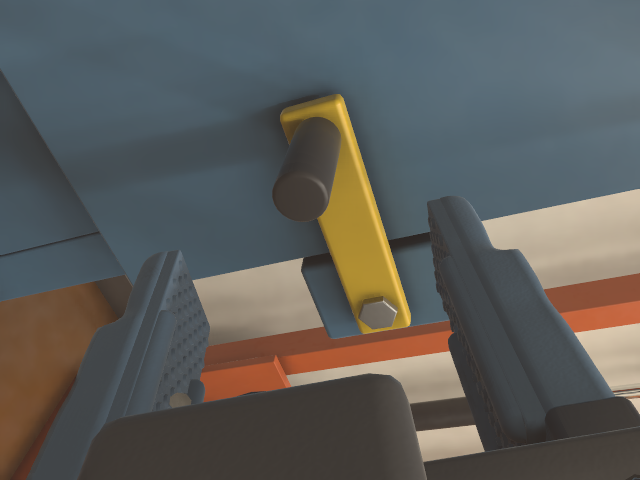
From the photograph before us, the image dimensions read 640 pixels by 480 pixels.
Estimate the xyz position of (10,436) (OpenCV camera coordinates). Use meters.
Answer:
(-0.519, 0.330, 0.960)

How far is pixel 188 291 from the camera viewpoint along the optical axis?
15.1 centimetres

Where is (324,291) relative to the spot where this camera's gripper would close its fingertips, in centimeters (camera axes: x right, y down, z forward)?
(0.5, 2.2, 17.1)

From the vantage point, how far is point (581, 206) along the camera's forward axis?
101.6cm

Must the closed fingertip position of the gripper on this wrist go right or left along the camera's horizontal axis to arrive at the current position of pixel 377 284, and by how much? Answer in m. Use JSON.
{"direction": "right", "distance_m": 0.033}

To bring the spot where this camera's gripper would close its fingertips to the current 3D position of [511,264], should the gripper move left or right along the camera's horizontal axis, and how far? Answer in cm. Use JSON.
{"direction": "right", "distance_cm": 4.1}

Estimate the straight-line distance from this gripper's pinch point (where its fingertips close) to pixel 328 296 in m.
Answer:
0.175

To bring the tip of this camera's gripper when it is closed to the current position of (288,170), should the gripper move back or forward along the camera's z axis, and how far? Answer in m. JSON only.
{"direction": "forward", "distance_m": 0.055}

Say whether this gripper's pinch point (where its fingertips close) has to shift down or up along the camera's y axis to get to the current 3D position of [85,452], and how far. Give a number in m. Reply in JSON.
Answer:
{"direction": "down", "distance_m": 0.028}

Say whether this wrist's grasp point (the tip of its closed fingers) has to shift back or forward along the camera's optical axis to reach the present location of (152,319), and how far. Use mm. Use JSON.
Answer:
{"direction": "back", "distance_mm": 31}

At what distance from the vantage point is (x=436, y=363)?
1.266 meters

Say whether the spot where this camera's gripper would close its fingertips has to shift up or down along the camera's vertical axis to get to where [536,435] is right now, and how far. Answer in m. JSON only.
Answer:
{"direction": "down", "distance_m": 0.022}

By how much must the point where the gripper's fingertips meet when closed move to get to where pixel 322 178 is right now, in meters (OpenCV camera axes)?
(0.003, -0.031, 0.055)

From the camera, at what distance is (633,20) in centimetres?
23.5

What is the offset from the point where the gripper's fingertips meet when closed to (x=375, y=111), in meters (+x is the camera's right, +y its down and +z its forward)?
(0.028, -0.068, 0.111)

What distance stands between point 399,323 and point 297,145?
0.433 feet

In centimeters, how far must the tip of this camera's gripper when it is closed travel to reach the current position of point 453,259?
4.6

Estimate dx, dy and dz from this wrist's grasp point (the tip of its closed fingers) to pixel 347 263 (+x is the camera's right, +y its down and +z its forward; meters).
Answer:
(0.017, 0.005, 0.141)
